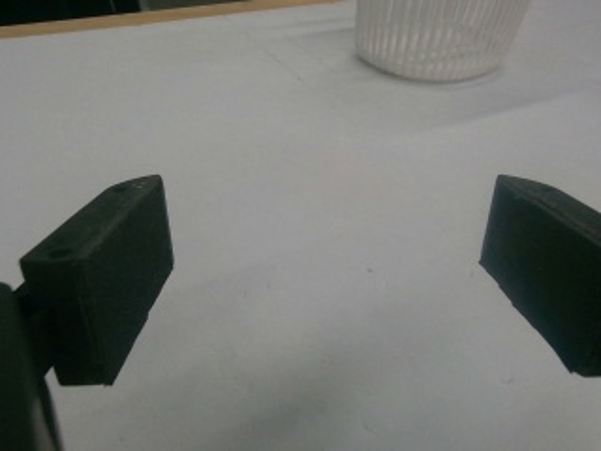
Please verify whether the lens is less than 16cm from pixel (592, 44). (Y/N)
N.
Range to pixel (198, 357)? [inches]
5.3in.
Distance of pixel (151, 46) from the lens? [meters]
0.324m.
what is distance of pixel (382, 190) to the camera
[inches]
8.1in.
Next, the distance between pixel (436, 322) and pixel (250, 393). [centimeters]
7.2cm.
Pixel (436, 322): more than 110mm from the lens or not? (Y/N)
Y.
